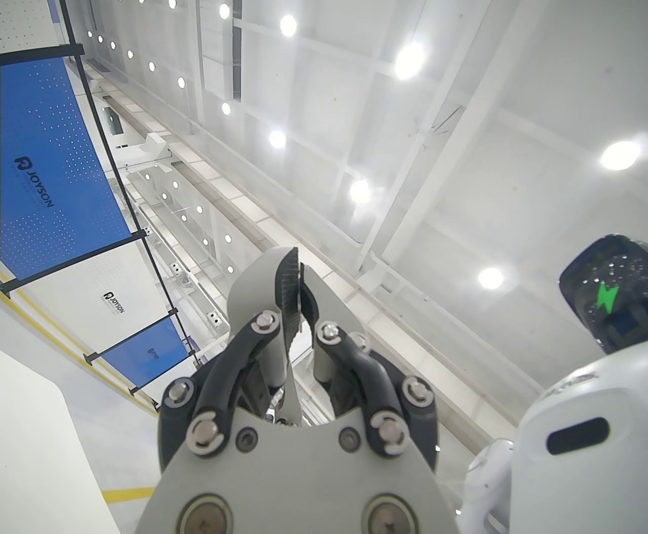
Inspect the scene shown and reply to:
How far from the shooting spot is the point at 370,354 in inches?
3.38

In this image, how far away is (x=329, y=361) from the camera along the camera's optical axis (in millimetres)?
90

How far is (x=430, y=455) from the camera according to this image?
64 mm

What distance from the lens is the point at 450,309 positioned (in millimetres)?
4008

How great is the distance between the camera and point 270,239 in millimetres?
5683

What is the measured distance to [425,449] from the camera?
0.211 ft

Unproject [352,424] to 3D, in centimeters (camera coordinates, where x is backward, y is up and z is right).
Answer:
(-6.7, -4.4, 1.3)

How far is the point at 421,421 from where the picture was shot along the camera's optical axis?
0.227ft

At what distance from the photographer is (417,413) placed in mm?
71

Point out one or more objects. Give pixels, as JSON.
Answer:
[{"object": "thin key", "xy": [299, 309]}]
